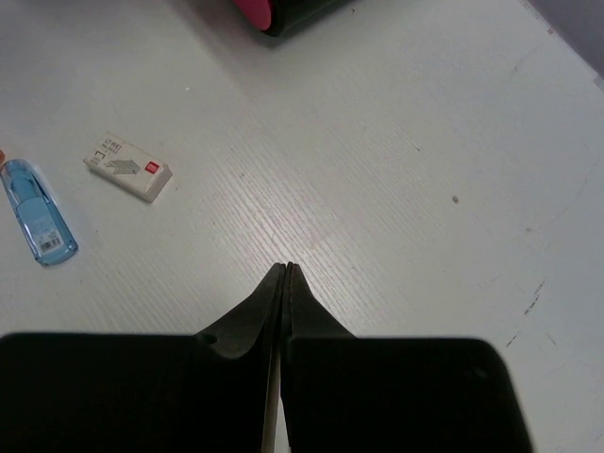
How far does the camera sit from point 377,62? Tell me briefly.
13.7 in or so.
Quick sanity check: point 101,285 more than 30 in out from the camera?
No
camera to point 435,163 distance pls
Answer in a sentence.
I'd estimate 13.1 in.
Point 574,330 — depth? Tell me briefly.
Roughly 12.4 in from the viewpoint.
